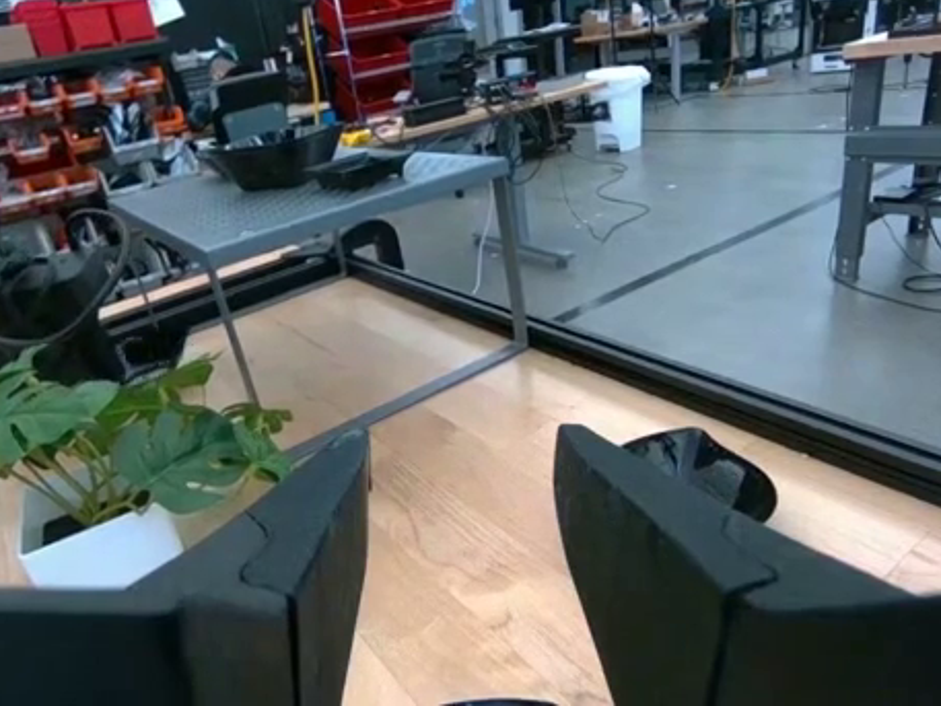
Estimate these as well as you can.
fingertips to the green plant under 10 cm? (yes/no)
no

